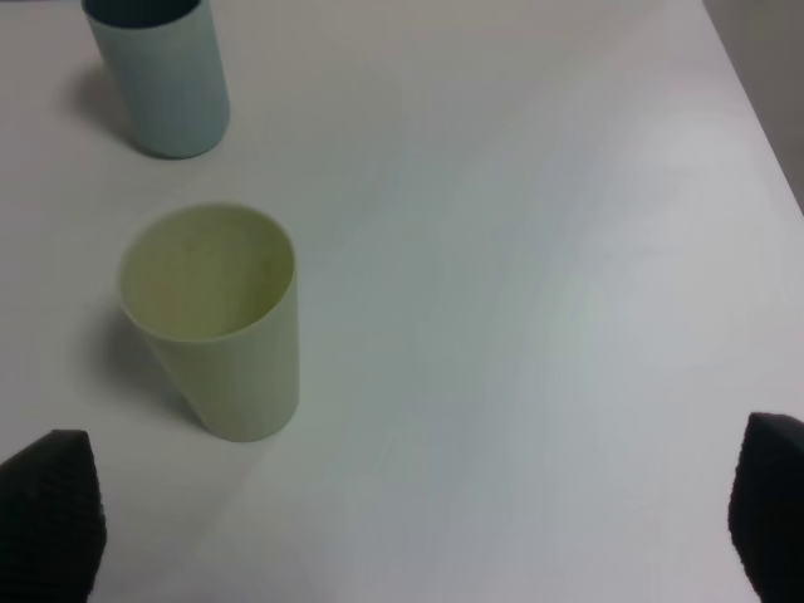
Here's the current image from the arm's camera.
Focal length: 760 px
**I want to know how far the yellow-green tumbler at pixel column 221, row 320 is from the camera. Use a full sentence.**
The distance between the camera and the yellow-green tumbler at pixel column 221, row 320 comes out to 0.388 meters.

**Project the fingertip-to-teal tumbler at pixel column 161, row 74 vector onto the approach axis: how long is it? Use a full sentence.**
The approach depth from the fingertips to the teal tumbler at pixel column 161, row 74 is about 0.369 meters.

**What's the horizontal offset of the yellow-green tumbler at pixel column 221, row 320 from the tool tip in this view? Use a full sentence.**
Taken left-right from the claw, the yellow-green tumbler at pixel column 221, row 320 is located 0.087 meters left.

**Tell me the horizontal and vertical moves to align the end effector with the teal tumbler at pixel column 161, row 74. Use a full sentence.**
The alignment correction needed for the teal tumbler at pixel column 161, row 74 in the gripper's frame is 0.132 meters left and 0.023 meters up.

